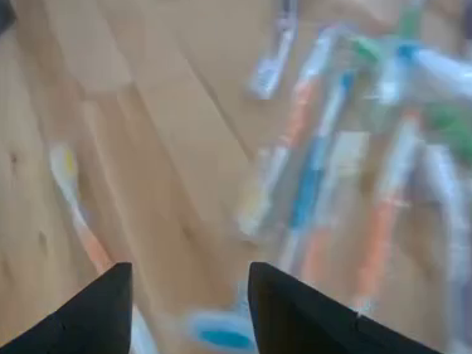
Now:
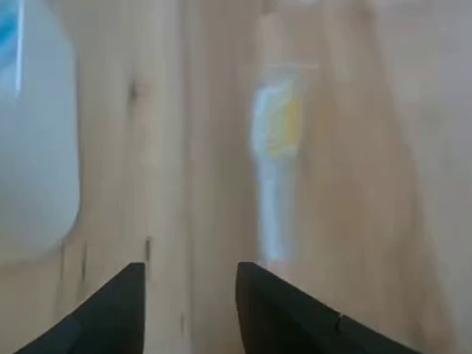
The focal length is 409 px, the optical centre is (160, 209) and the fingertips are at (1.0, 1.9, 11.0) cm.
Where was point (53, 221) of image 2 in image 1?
out of view
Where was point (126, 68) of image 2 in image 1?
[6, 144]
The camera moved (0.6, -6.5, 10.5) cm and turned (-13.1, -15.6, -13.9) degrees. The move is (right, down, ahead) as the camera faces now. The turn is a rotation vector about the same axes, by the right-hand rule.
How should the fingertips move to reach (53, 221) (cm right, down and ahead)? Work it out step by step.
Same point in image 1: out of view, so can't triangulate
Depth by eye ≈ 16.1 cm
Right of the camera = (x − centre x) × depth / focal length = (53 − 160) × 16.1 / 409 = -4.2 cm
Down from the camera = (y − centre y) × depth / focal length = (221 − 209) × 16.1 / 409 = 0.5 cm
From the fingertips = (right, down, depth) − fingertips = (-4.2, 0.5, 16.1) − (1.0, 1.9, 11.0) = (-5.2, -1.4, 5.1) cm
Between the fingers? no
